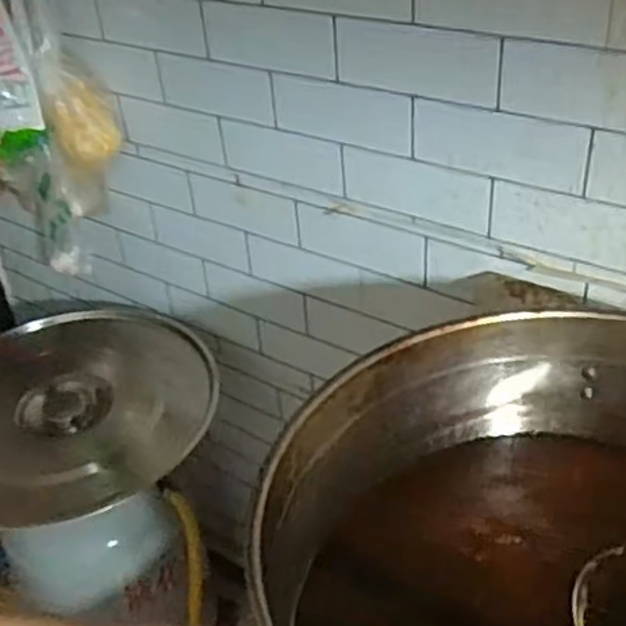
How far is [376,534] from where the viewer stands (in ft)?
2.411

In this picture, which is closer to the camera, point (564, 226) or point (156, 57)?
point (564, 226)

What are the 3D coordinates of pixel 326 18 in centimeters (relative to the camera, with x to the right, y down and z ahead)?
(1.5, -31.9, 86.4)

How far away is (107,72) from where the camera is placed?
1.111 m

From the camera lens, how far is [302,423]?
61.8 cm

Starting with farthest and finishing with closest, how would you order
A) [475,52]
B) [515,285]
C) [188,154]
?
1. [188,154]
2. [515,285]
3. [475,52]

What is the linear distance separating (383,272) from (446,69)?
288 millimetres

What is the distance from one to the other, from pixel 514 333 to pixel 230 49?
51.0 centimetres

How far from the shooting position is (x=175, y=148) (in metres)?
1.127

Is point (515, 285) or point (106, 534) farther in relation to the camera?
point (106, 534)

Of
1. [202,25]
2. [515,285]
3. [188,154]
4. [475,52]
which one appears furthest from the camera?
[188,154]

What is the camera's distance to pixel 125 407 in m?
1.192

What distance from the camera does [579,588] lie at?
617 millimetres

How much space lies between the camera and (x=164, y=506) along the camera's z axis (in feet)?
3.738

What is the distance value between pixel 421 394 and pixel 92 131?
0.669 meters

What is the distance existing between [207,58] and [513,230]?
1.452ft

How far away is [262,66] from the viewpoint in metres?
0.950

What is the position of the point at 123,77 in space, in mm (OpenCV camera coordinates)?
(-262, -326, 1105)

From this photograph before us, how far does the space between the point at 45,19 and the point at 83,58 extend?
6.7 cm

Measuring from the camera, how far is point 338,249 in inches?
40.96

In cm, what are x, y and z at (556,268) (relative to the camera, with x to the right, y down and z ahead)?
(26.0, -4.8, 84.8)

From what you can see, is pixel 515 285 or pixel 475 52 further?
pixel 515 285

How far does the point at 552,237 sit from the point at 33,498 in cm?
79.1
